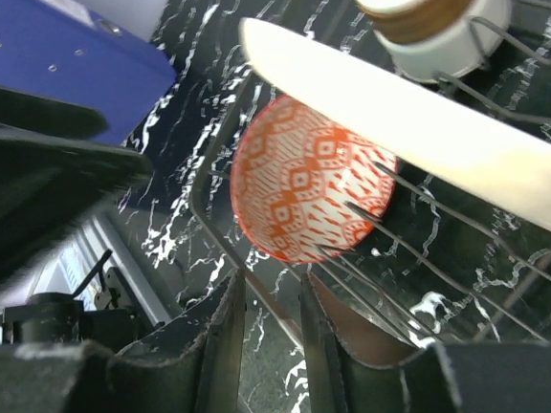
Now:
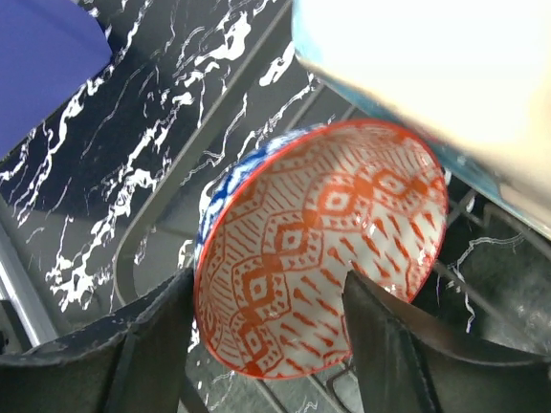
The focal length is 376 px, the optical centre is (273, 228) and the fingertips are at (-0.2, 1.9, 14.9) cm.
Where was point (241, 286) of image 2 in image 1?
[269, 212]
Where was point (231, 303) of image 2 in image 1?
[263, 221]
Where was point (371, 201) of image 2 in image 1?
[348, 143]
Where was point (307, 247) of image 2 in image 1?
[312, 183]
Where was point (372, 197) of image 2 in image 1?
[348, 140]
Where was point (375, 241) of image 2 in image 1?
[357, 171]
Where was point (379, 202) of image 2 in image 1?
[353, 142]
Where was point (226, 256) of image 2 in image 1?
[256, 191]
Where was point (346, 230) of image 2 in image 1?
[337, 168]
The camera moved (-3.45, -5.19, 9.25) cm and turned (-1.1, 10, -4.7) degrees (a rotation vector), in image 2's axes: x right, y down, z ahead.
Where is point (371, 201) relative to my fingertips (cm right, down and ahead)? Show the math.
Same point in image 1: (348, 143)
Lens distortion: small
With the camera's turn undone = (348, 143) rotated by (1.1, -10, 4.7) degrees = (289, 141)
Disparity in x = 289 − 371 = -82 px
Pixels from centre = 289 − 273 = 16 px
Depth = (focal length × move right − pixels from centre × move ahead) / disparity = (376 × (-3.45) − 16 × 9.25) / (-82) = (-1297.2 − 148) / (-82) = -1445.2 / (-82) = 17.6 cm
Right of the camera = (x − centre x) × depth / focal length = (371 − 273) × 17.6 / 376 = 4.6 cm
Down from the camera = (y − centre y) × depth / focal length = (201 − 228) × 17.6 / 376 = -1.3 cm
Offset = (right, down, depth) − fingertips = (4.6, -1.3, 17.6) − (-0.2, 1.9, 14.9) = (4.8, -3.2, 2.7) cm
Is that point where the fingertips would close? no
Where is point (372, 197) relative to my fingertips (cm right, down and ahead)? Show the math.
Same point in image 1: (348, 140)
Lens distortion: small
With the camera's turn undone = (348, 140) rotated by (1.1, -10, 4.7) degrees = (289, 138)
Disparity in x = 289 − 372 = -83 px
Pixels from centre = 289 − 273 = 16 px
Depth = (focal length × move right − pixels from centre × move ahead) / disparity = (376 × (-3.45) − 16 × 9.25) / (-83) = (-1297.2 − 148) / (-83) = -1445.2 / (-83) = 17.4 cm
Right of the camera = (x − centre x) × depth / focal length = (372 − 273) × 17.4 / 376 = 4.6 cm
Down from the camera = (y − centre y) × depth / focal length = (197 − 228) × 17.4 / 376 = -1.4 cm
Offset = (right, down, depth) − fingertips = (4.6, -1.4, 17.4) − (-0.2, 1.9, 14.9) = (4.8, -3.3, 2.5) cm
Is that point where the fingertips would close? no
